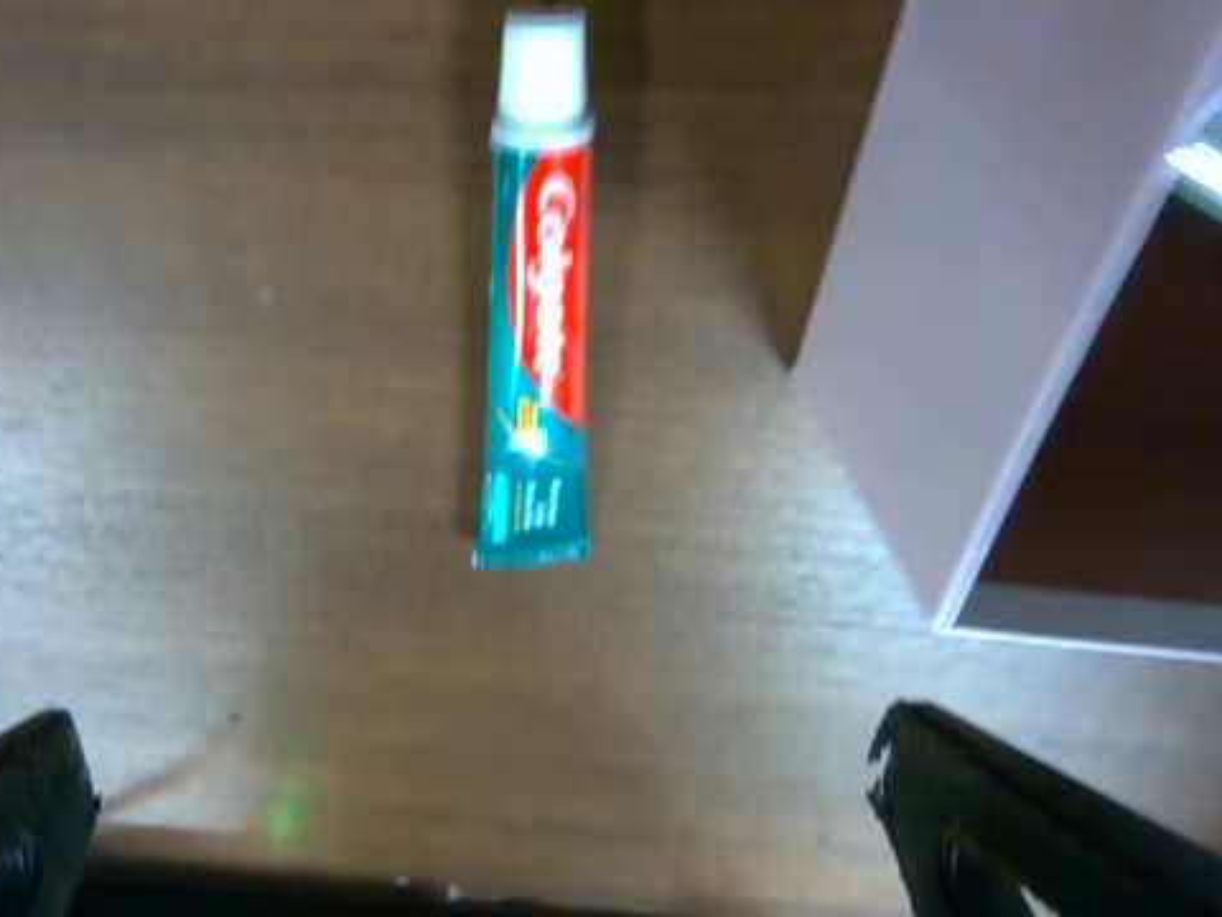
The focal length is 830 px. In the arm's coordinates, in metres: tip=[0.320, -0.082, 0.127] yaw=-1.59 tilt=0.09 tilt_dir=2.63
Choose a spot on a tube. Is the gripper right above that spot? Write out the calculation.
Tube: pixel (535, 319)
Where the gripper would land: (513, 346)
Offset right in the picture ≈ 0.005 m
Offset up in the picture ≈ 0.007 m
Picture right, in the arm's axes = (cos(yaw), sin(yaw)) = (cos(-1.59), sin(-1.59)) = (-0.019, -1.000)
Picture up, in the arm's axes = (-sin(yaw), cos(yaw)) = (1.000, -0.019)
Move = offset right × picture right + offset up × picture up = 0.005 × (-0.019, -1.000) + 0.007 × (1.000, -0.019) = (0.007, -0.005) m
New position = tip + move = (0.320, -0.082) + (0.007, -0.005) = (0.327, -0.087) m
Distance to move = √(0.007² + (-0.005)²) = 0.009 m
Lined up (within 0.02 m)? 0.009 < 0.02, so yes
